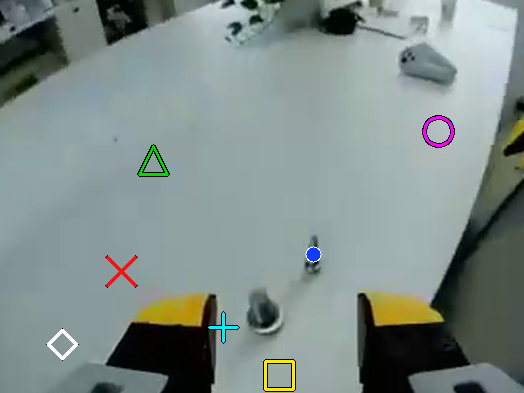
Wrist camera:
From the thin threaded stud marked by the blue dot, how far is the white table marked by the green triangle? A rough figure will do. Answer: 33 cm
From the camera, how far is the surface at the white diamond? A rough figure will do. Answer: 32 cm
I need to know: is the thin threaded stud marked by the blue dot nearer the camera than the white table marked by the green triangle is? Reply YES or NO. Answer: YES
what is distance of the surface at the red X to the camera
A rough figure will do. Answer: 40 cm
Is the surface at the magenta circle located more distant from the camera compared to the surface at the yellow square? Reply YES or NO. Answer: YES
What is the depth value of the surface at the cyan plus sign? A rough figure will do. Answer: 34 cm
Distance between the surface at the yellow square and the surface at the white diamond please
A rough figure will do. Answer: 26 cm
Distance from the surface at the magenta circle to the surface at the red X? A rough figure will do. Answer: 57 cm
